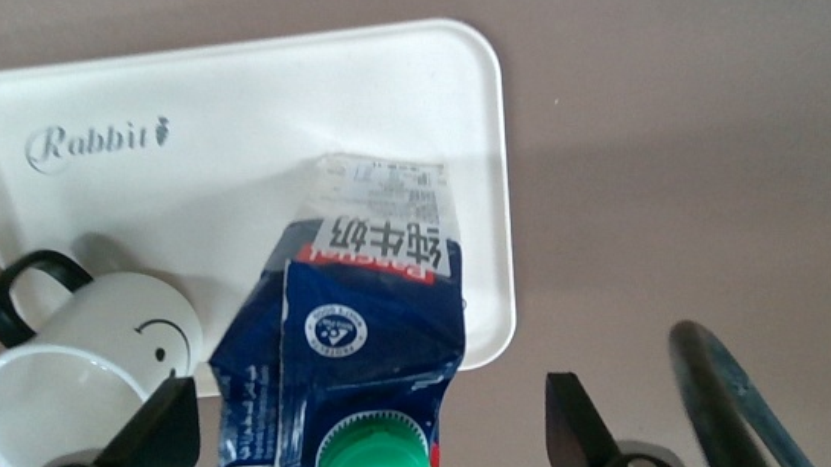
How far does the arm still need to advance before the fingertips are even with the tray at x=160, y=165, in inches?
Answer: 7.2 inches
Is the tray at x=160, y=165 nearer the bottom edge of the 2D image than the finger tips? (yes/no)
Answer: no
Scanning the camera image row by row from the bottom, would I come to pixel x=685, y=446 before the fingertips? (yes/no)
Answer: yes
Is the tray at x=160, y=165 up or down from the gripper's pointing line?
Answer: up
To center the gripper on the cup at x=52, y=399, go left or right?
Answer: left
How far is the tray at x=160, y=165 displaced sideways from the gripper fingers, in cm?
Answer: 13.2 centimetres left
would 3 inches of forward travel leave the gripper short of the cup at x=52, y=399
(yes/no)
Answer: yes
